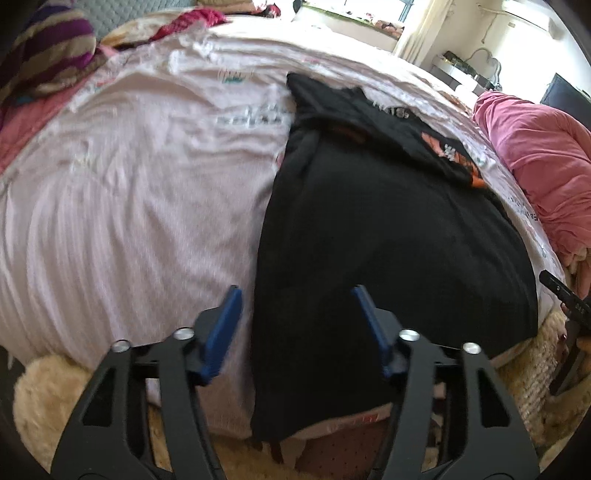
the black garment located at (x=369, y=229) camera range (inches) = 6.4
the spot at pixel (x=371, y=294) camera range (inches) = 5.4
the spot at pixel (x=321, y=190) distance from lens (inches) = 6.5
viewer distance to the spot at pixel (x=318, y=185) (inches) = 6.6
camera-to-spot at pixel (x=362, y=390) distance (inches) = 4.2
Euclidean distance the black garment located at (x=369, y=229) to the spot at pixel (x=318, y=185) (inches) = 2.0
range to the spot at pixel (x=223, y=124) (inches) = 8.5
